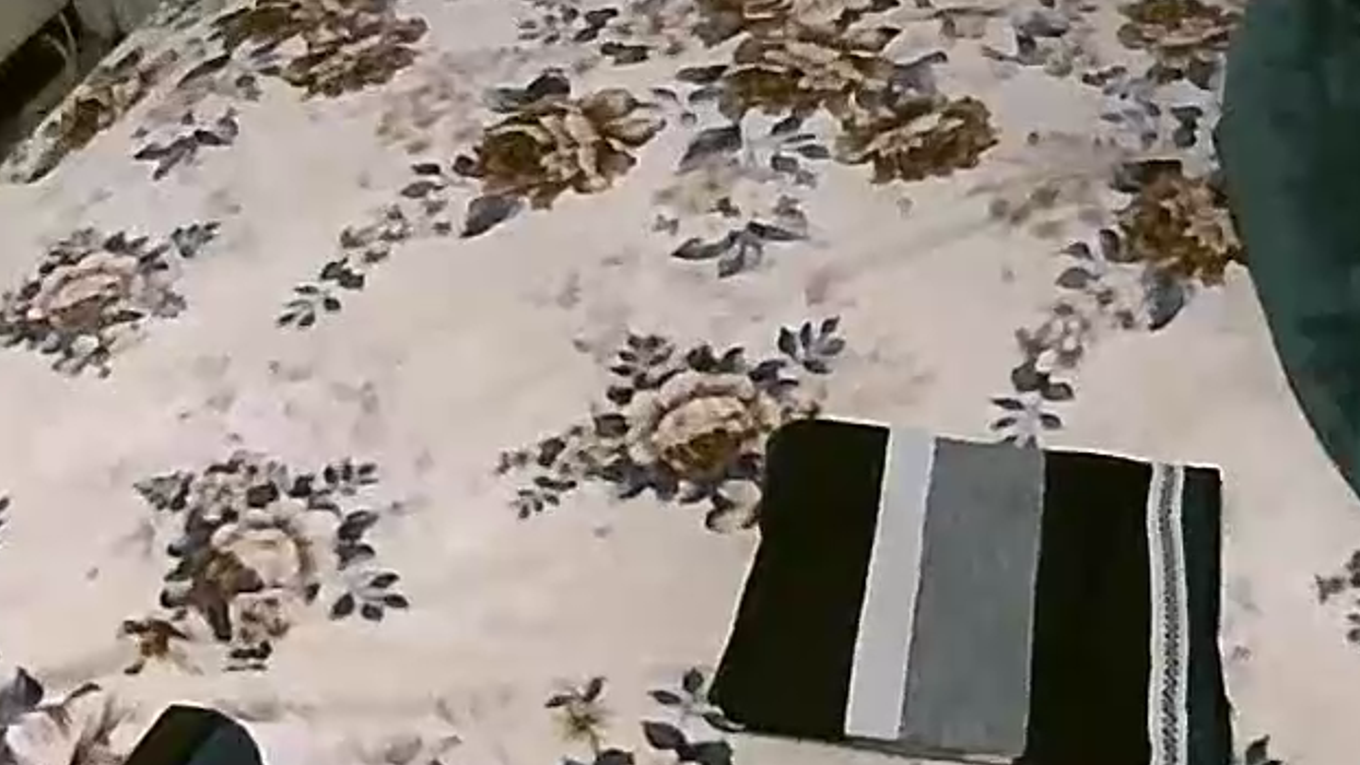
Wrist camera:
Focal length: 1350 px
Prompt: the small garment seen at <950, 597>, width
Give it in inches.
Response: That'd be about 11.5 inches.

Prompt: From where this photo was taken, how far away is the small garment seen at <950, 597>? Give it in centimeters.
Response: 80.3 centimeters from the camera.

